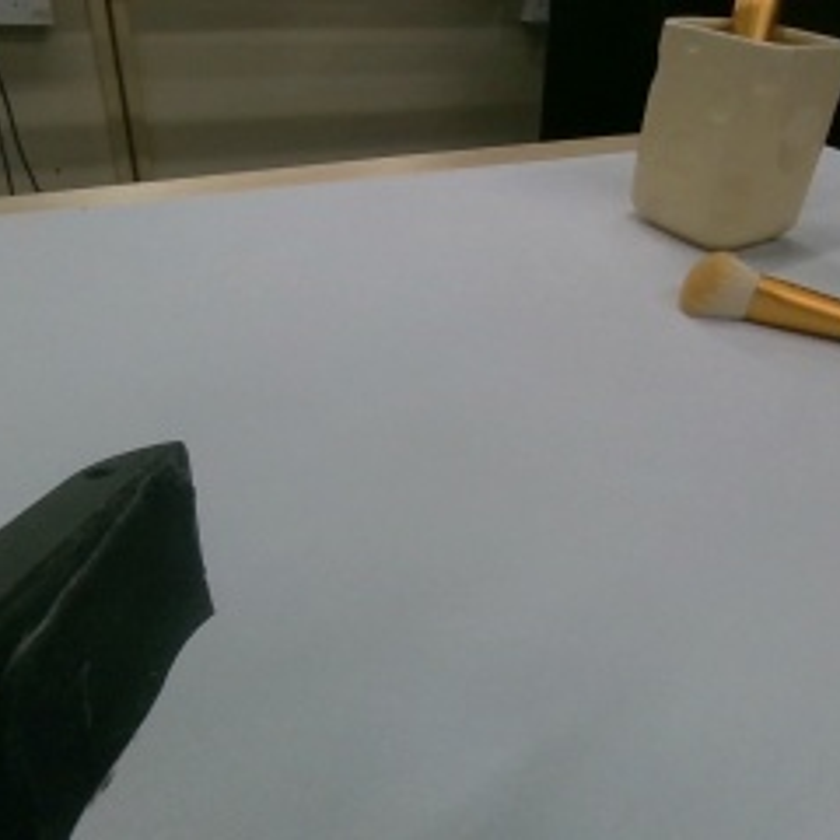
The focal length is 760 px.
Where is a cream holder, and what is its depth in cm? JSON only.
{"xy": [743, 96], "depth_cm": 37.9}
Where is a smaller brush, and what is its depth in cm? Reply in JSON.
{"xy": [733, 292], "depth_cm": 35.0}
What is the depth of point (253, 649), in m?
0.185
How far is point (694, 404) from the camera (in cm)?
29.5
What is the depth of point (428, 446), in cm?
25.7
